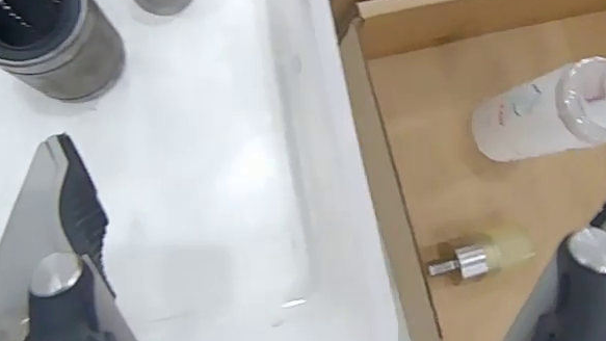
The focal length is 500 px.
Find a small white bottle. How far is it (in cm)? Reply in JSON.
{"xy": [584, 104], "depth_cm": 20.8}
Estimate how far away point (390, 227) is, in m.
0.252
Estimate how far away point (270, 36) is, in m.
0.293
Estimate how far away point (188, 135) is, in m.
0.274
